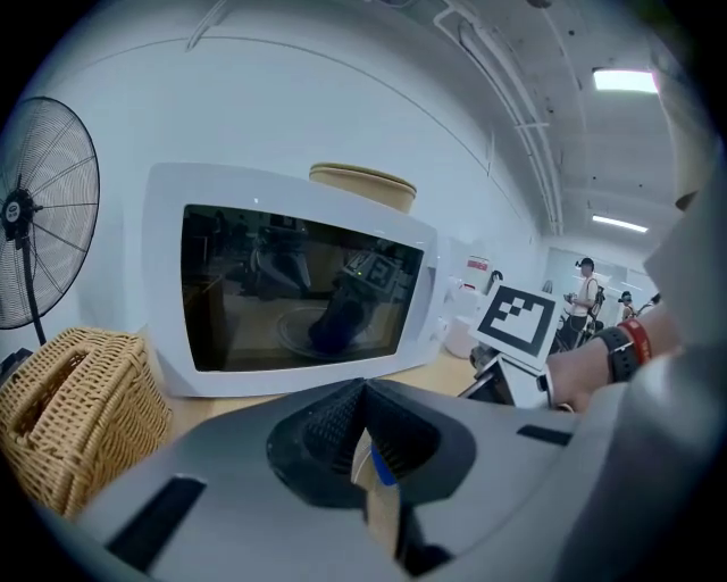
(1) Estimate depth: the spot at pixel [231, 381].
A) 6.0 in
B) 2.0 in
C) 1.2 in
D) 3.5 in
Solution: A)
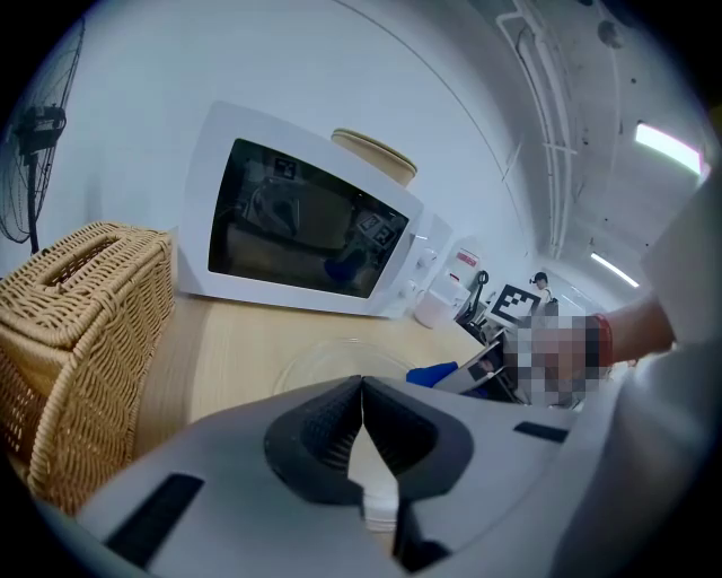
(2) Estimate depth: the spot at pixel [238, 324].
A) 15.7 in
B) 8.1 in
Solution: B)
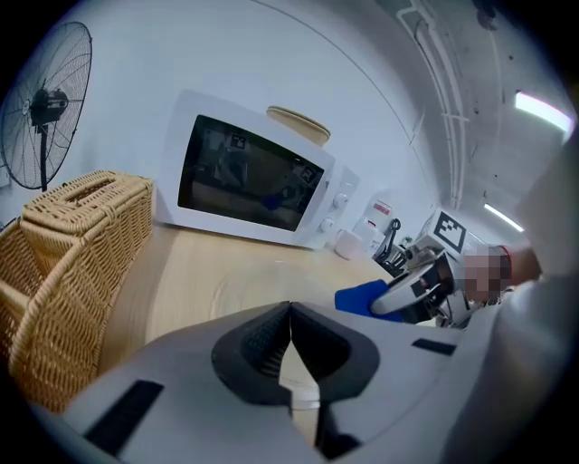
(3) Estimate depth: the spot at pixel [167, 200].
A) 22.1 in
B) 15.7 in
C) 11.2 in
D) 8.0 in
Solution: D)
